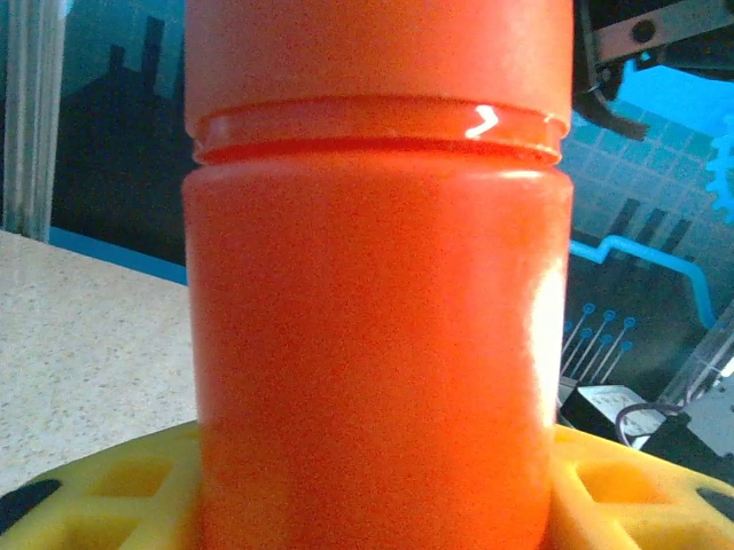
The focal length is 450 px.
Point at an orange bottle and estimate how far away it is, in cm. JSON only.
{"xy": [379, 203], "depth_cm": 4.9}
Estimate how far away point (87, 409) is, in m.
0.373
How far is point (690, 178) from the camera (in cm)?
60.3
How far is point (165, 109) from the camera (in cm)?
56.8
